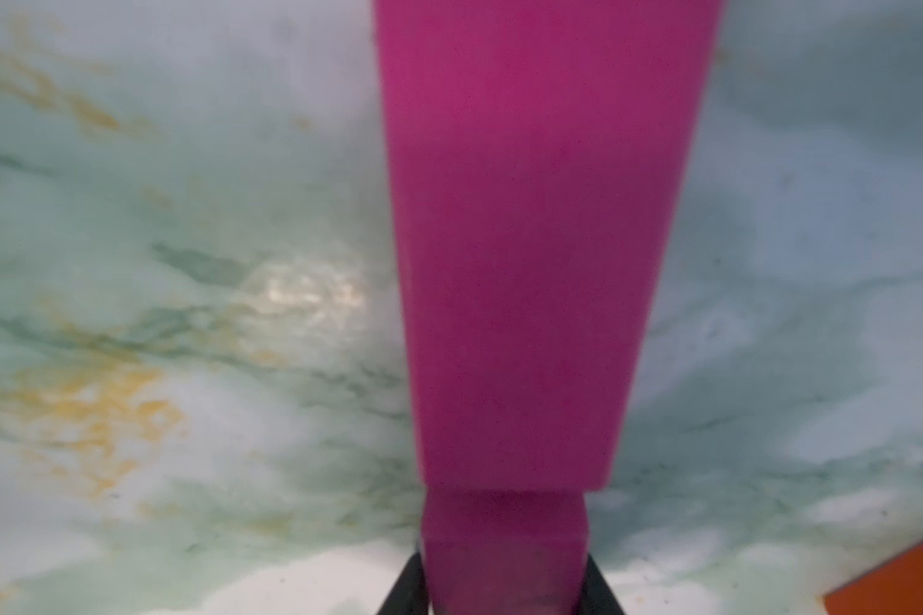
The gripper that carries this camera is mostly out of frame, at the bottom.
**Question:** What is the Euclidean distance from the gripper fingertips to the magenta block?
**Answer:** 2.1 centimetres

